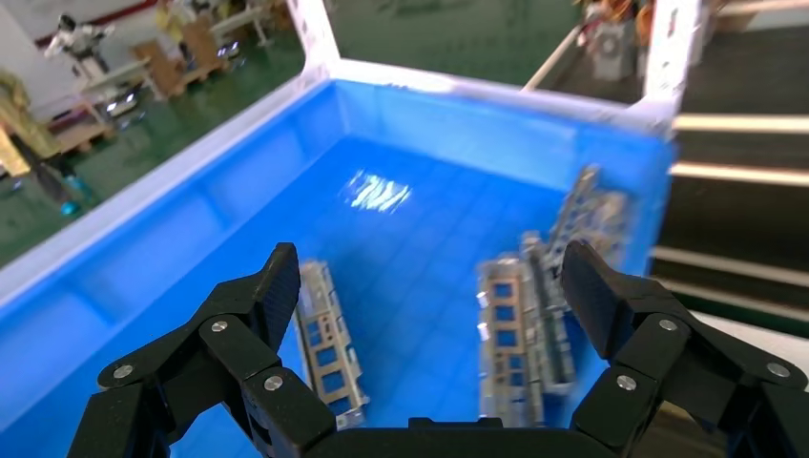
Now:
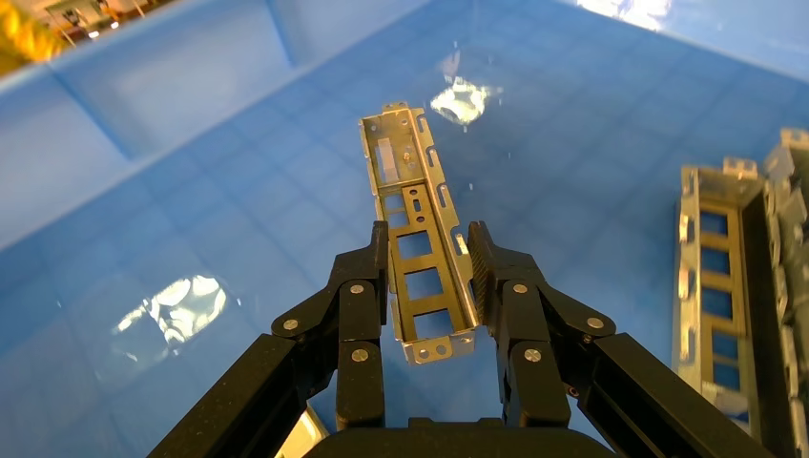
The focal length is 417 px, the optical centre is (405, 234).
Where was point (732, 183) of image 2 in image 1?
[508, 266]
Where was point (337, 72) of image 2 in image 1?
[249, 227]
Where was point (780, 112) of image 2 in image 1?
[534, 208]
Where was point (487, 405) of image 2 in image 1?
hidden
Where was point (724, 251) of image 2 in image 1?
[510, 306]
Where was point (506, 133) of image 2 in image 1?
[375, 253]
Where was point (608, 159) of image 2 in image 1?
[440, 259]
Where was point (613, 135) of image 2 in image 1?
[442, 241]
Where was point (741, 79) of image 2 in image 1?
[512, 189]
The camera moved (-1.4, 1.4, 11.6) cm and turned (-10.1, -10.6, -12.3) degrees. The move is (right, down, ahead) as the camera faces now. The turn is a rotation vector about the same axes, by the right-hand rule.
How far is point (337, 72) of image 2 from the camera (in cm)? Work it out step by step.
Same point in image 1: (249, 227)
Lens distortion: small
With the camera's turn undone = (249, 227) rotated by (10.1, 10.6, 12.3) degrees = (342, 131)
Parallax in y = 131 − 72 = 59 px
Pixels from centre = 131 − 234 = -103 px
Depth = (focal length × move down − pixels from centre × move ahead) / parallax = (417 × 1.4 − (-103) × 11.6) / 59 = (583.8 − (-1194.8)) / 59 = 1778.6 / 59 = 30.1 cm
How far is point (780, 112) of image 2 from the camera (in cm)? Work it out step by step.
Same point in image 1: (534, 208)
Lens distortion: small
With the camera's turn undone = (534, 208) rotated by (10.1, 10.6, 12.3) degrees = (640, 168)
Parallax in x = 640 − 780 = -140 px
Pixels from centre = 640 − 405 = 235 px
Depth = (focal length × move right − pixels from centre × move ahead) / parallax = (417 × (-1.4) − 235 × 11.6) / (-140) = (-583.8 − 2726) / (-140) = -3309.8 / (-140) = 23.6 cm
